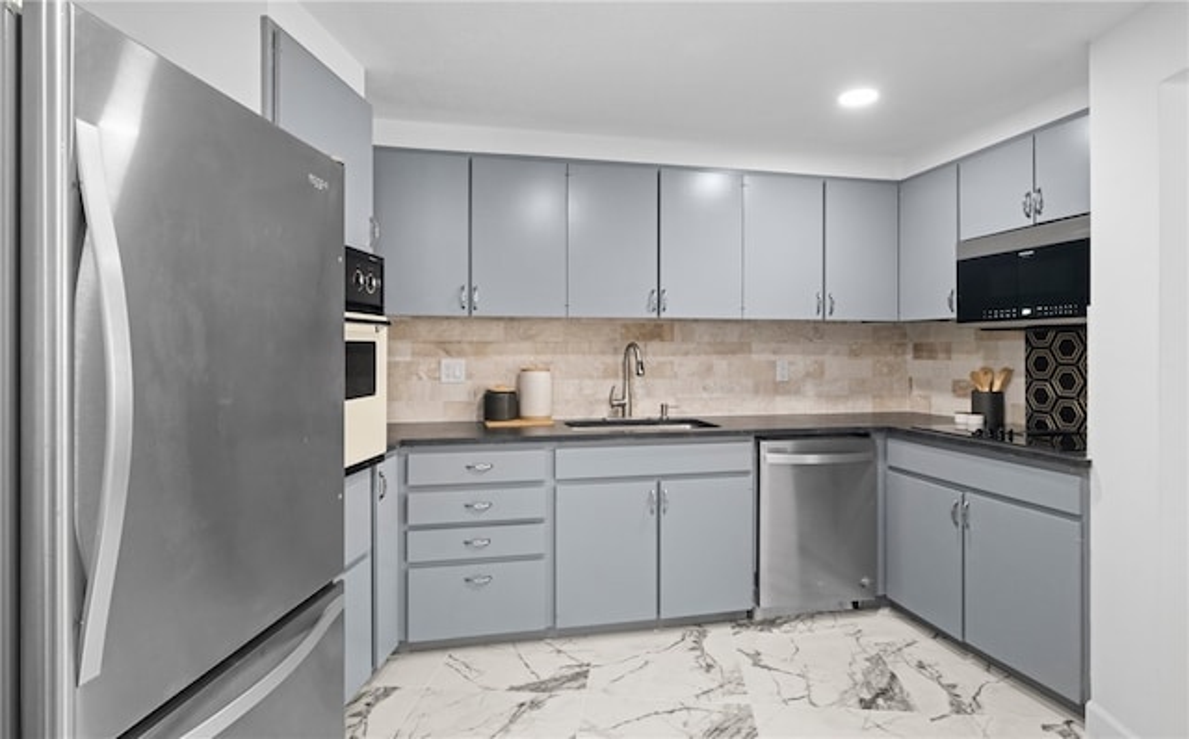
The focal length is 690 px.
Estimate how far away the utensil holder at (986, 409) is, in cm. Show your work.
Edges: (991, 390), (991, 433)
Real span ≈ 19.5 cm
Span in the image = 433 − 390 = 43 px
Depth = focal length × real span ÷ span in the image = 690 × 19.5 ÷ 43 = 312.9 cm
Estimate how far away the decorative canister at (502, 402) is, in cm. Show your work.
Edges: (481, 405), (519, 405)
Real span ≈ 18.4 cm
Span in the image = 519 − 481 = 38 px
Depth = focal length × real span ÷ span in the image = 690 × 18.4 ÷ 38 = 334.1 cm
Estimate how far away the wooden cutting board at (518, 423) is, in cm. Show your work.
Edges: (483, 424), (554, 422)
Real span ≈ 35.1 cm
Span in the image = √((554 − 483)² + (424 − 422)²) = 71 px
Depth = focal length × real span ÷ span in the image = 690 × 35.1 ÷ 71 = 341.1 cm
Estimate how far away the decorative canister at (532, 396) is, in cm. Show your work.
Edges: (534, 368), (534, 419)
Real span ≈ 26.0 cm
Span in the image = 419 − 368 = 51 px
Depth = focal length × real span ÷ span in the image = 690 × 26.0 ÷ 51 = 351.8 cm
